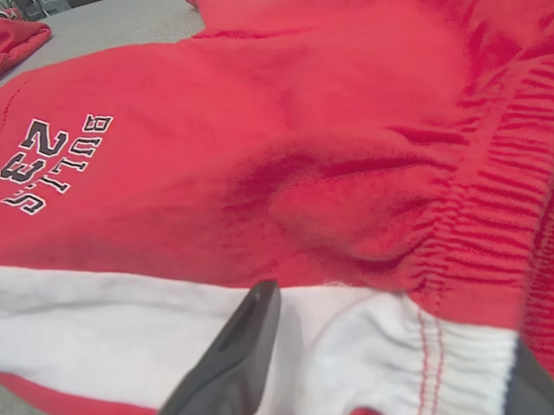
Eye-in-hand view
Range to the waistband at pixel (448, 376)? About 7.3 cm from the camera.
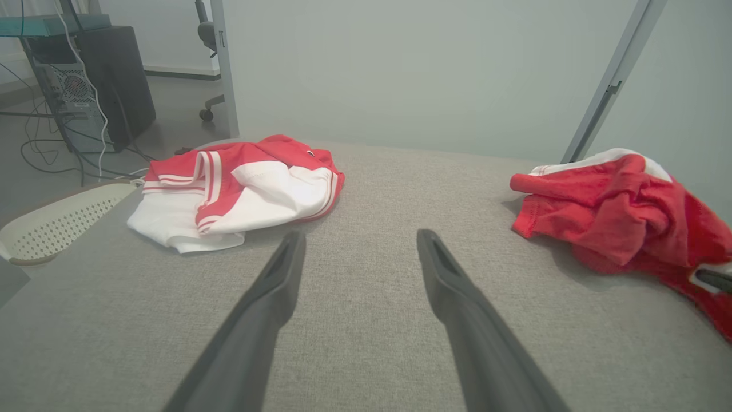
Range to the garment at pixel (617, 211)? About 23.6 cm from the camera.
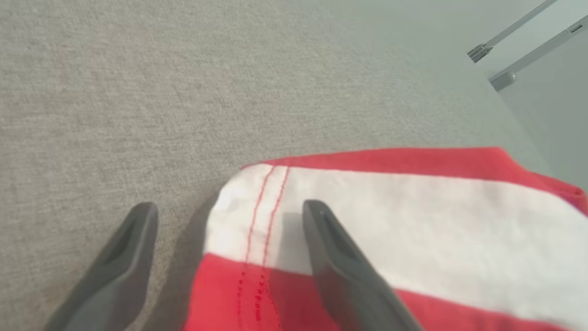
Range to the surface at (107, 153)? About 11.8 cm from the camera.
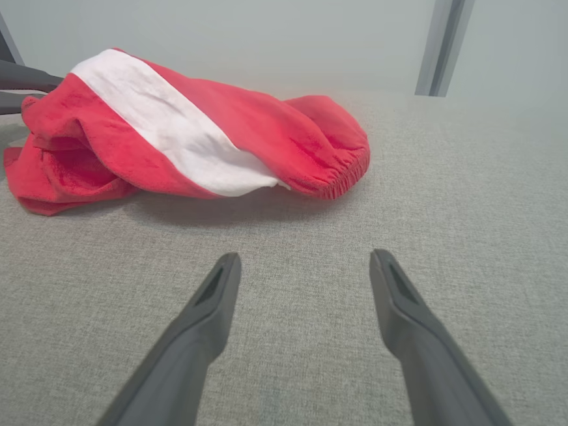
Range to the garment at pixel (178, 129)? About 19.9 cm from the camera.
